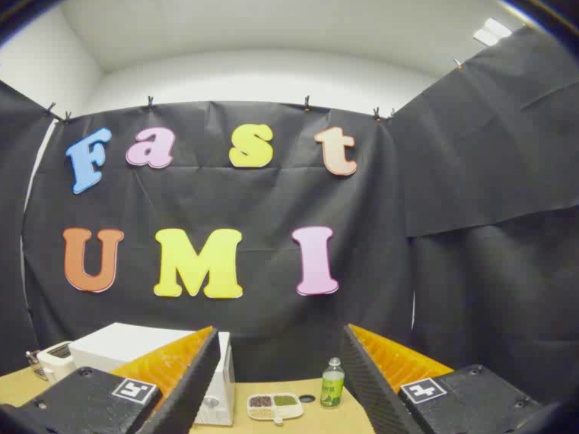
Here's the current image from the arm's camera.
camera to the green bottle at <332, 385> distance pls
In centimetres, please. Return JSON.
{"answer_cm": 51.2}
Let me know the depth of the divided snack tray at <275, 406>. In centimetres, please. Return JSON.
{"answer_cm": 51.4}
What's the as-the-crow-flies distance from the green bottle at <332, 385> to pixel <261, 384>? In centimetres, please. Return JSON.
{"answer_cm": 32.0}
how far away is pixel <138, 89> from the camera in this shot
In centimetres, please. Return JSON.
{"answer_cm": 96.2}
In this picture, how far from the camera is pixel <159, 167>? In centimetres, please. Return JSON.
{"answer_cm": 90.2}
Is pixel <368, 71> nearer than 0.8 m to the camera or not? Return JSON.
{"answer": false}
